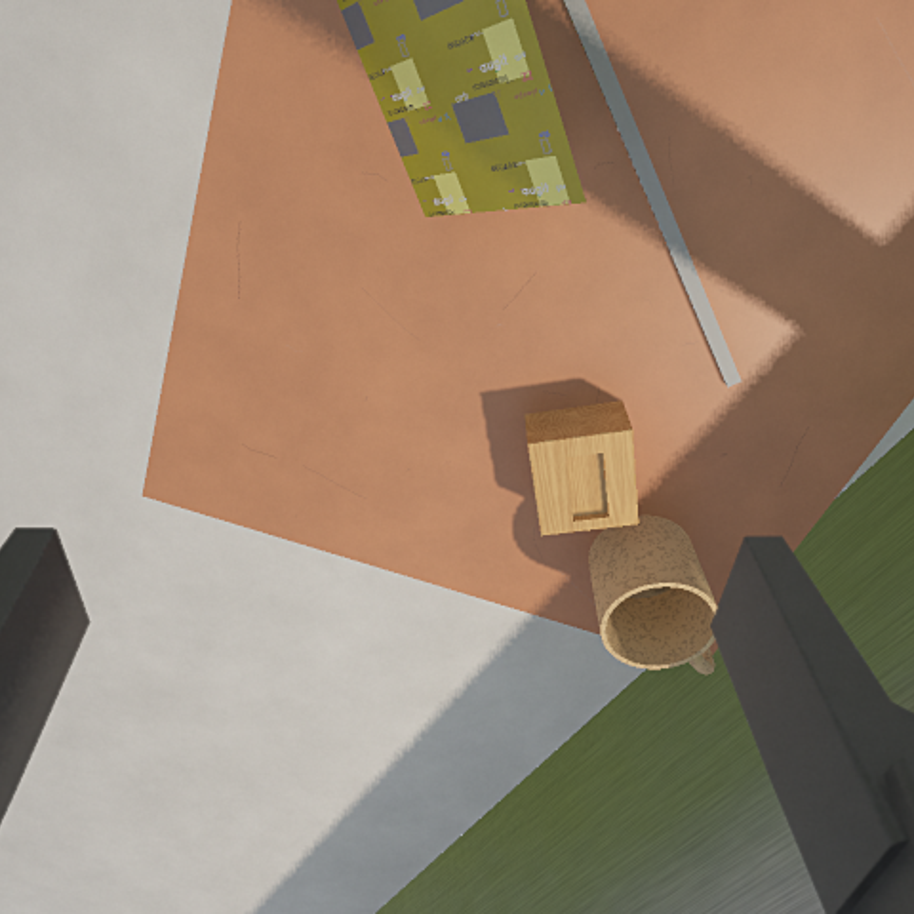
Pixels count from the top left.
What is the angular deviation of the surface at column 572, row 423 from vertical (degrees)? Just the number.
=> 0
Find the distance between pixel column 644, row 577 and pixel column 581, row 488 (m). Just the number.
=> 0.07
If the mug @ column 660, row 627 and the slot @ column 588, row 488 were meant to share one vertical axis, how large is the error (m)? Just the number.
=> 0.10
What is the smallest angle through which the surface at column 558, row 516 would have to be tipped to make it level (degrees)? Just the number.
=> 0
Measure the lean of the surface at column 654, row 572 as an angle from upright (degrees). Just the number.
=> 0
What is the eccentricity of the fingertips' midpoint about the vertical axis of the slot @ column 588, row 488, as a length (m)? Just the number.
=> 0.22
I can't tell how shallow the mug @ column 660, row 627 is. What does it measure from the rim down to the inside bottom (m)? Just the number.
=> 0.06
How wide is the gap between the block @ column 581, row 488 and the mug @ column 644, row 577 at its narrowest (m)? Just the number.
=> 0.02
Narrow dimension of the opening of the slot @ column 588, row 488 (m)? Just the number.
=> 0.02
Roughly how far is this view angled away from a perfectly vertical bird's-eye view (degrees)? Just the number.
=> 32
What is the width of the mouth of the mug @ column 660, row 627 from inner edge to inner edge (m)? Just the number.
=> 0.07
